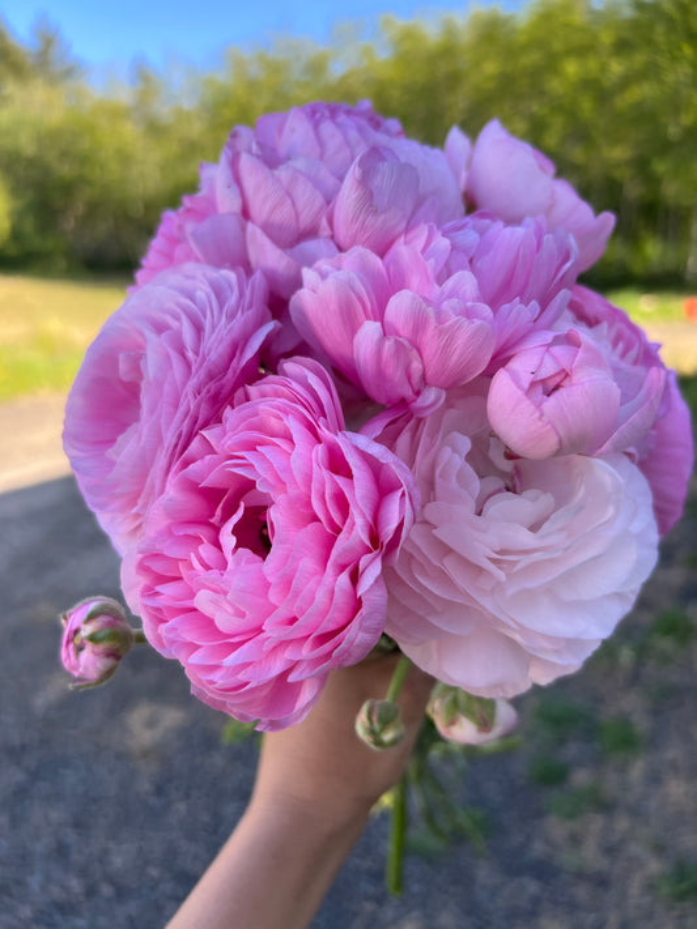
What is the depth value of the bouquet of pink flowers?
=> ~0.345 m.
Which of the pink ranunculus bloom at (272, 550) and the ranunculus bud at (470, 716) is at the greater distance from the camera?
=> The ranunculus bud.
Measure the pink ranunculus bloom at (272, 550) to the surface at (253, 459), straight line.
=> ~0.026 m.
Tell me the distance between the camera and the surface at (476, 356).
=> ~0.340 m.
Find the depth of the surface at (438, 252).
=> ~0.348 m.
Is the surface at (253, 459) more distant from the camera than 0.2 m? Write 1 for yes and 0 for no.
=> 1
